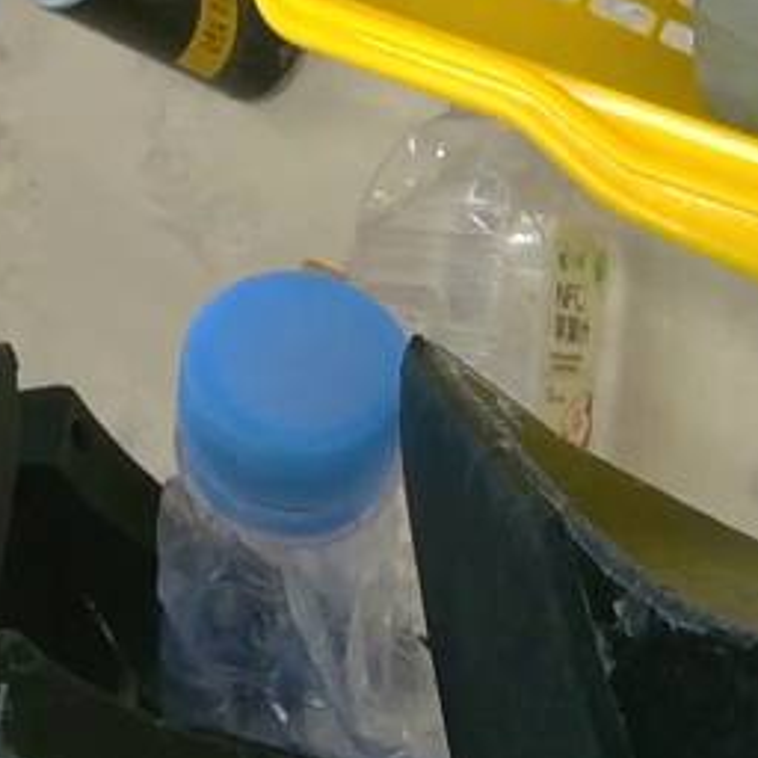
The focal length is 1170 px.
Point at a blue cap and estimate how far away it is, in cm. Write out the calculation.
Location: (291, 356)
Opposite edges: (283, 534), (296, 274)
Apparent size = √((296 - 283)² + (534 - 274)²) = 260 px
True size ≈ 3.6 cm
Depth = focal length × true size / apparent size = 1170 × 3.6 / 260 = 16.2 cm
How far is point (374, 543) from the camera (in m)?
0.178
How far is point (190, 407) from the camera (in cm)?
15.9
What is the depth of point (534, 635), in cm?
8.6
